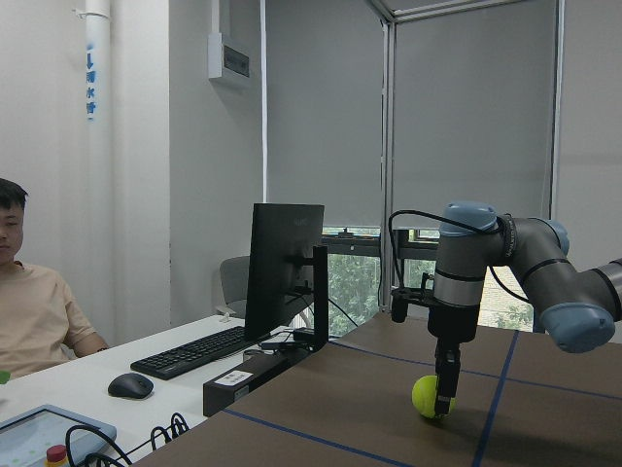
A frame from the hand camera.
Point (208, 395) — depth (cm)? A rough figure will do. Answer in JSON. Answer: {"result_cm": 94}
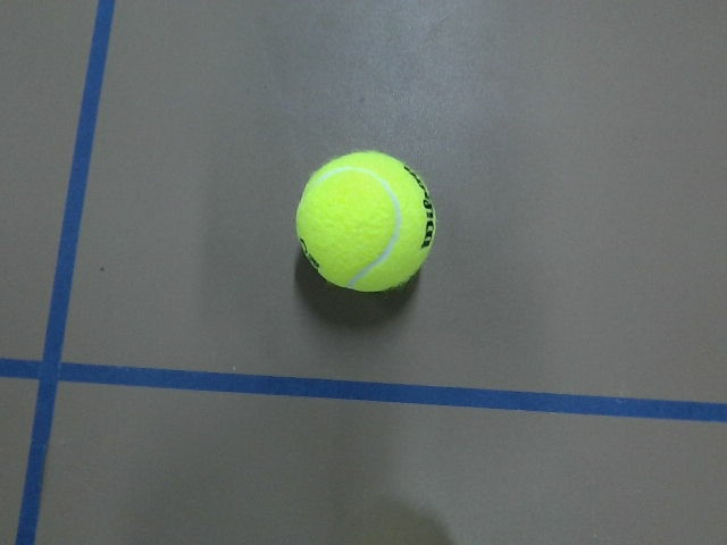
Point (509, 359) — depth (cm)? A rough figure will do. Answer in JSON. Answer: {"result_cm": 29}
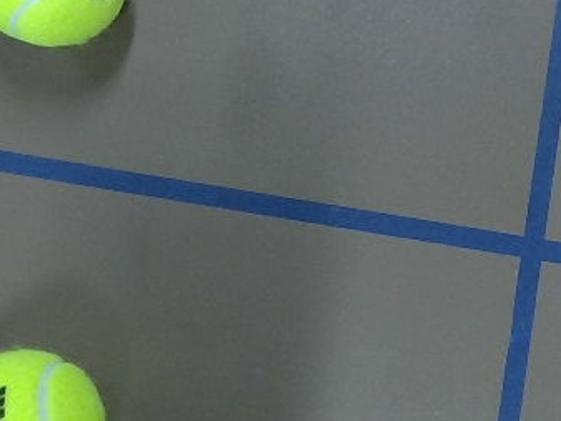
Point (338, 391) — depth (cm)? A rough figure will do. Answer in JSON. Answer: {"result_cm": 36}
